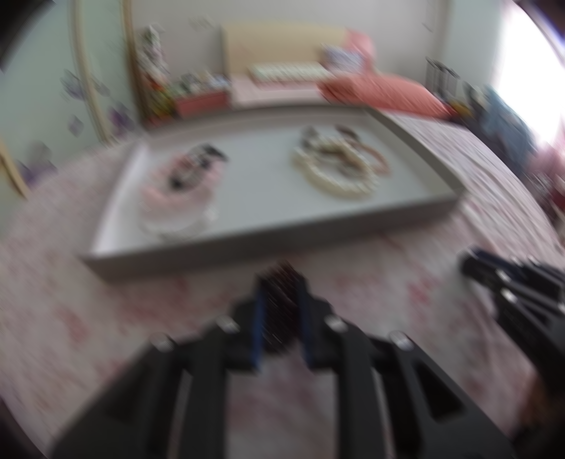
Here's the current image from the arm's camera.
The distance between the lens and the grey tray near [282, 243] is 128 mm.
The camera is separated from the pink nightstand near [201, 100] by 1461 mm.
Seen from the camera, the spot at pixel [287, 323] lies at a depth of 103 mm.
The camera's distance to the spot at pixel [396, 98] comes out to 876 mm.
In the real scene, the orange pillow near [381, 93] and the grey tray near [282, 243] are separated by 1151 mm, point to point.
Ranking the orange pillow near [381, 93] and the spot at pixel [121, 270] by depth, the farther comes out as the orange pillow near [381, 93].
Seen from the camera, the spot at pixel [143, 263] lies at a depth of 113 mm.
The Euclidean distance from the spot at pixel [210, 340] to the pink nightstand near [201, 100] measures 1885 mm.
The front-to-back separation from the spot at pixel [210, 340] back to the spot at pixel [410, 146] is 145 mm.
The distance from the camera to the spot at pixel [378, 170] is 204 mm.
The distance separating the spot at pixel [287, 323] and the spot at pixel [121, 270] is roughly 111 mm.
